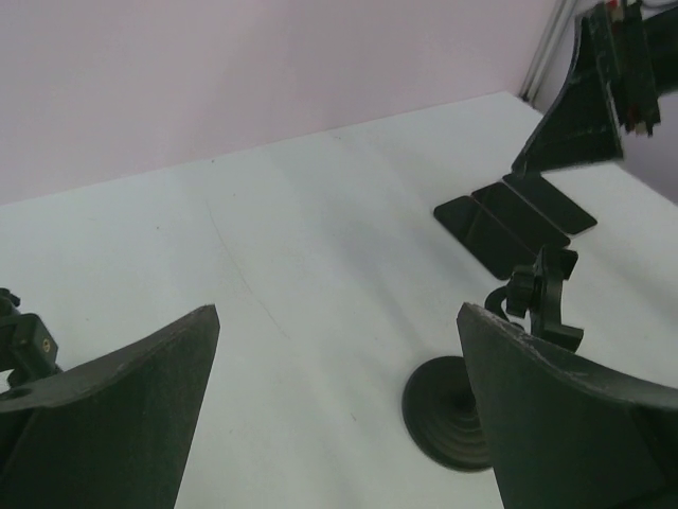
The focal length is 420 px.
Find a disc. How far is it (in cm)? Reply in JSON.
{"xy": [439, 402], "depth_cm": 40.6}
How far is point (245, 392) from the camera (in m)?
0.41
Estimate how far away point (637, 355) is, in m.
0.47
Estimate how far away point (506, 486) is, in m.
0.11
